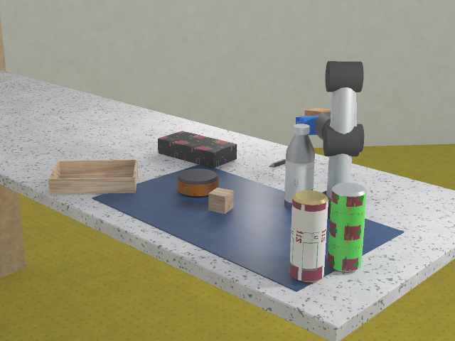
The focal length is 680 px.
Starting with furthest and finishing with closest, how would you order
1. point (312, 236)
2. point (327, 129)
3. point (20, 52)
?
point (20, 52), point (327, 129), point (312, 236)

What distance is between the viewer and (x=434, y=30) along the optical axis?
431.8 cm

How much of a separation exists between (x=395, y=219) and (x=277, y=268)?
30.7 cm

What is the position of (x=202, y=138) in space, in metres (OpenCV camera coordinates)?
(-0.058, -0.077, 1.625)

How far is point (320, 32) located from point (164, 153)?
2842mm

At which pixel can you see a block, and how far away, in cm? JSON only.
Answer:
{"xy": [220, 200], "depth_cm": 128.5}

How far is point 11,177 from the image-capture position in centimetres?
147.4

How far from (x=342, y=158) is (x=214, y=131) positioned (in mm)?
642

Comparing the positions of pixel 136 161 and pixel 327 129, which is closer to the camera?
pixel 327 129

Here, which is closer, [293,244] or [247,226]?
[293,244]

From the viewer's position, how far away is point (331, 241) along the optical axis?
1.065 m

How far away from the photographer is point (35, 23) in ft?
13.255

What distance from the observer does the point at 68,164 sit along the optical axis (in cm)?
147.8

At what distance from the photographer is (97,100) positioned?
84.47 inches

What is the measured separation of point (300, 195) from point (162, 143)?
0.665m

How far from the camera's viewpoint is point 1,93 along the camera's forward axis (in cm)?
223.1

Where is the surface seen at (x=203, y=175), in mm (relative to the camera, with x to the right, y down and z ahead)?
(-48, 11, 1385)

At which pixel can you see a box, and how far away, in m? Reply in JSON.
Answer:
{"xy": [197, 149], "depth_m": 1.549}

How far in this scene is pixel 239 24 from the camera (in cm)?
417.2
